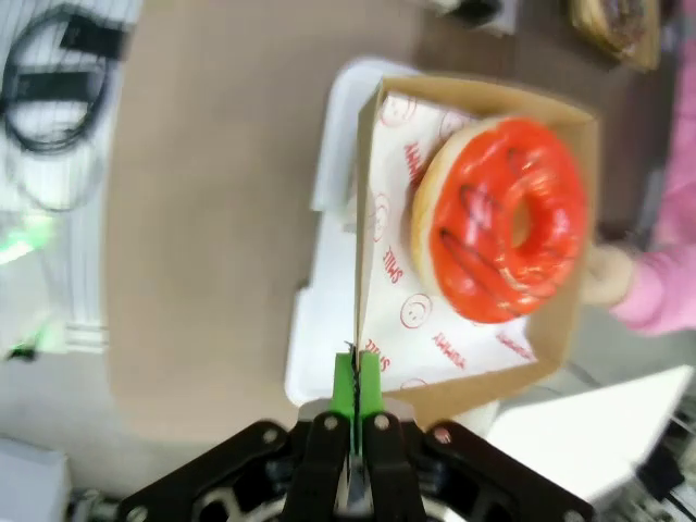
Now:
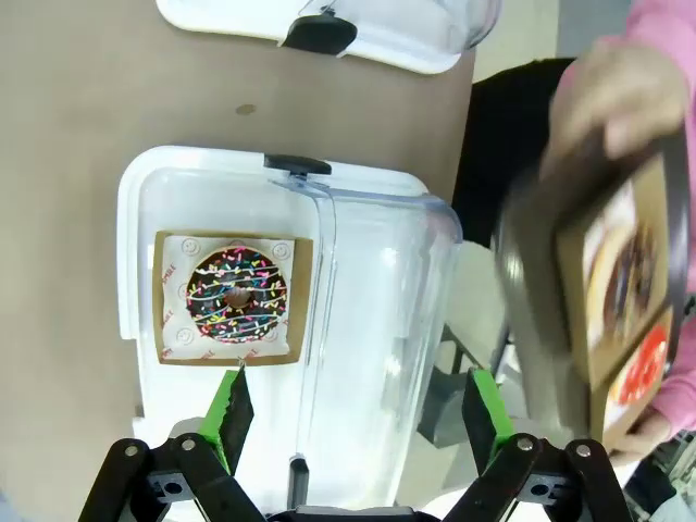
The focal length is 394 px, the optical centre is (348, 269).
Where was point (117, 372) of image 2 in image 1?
[290, 247]
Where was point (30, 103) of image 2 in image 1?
[246, 17]
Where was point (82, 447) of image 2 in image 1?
[230, 328]
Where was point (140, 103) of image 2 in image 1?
[342, 35]
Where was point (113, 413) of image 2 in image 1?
[275, 289]
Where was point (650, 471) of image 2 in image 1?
[664, 463]
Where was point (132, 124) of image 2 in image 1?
[335, 48]
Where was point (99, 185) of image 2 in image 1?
[305, 88]
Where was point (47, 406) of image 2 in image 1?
[207, 283]
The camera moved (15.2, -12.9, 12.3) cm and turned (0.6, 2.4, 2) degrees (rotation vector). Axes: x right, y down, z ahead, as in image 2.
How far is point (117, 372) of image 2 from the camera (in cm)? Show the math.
In image 1: (290, 247)
Lens distortion: too large to triangulate
Depth ≈ 36.1 cm
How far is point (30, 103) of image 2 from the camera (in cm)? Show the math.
In image 1: (246, 17)
Lens distortion: too large to triangulate
Depth ≈ 25.5 cm
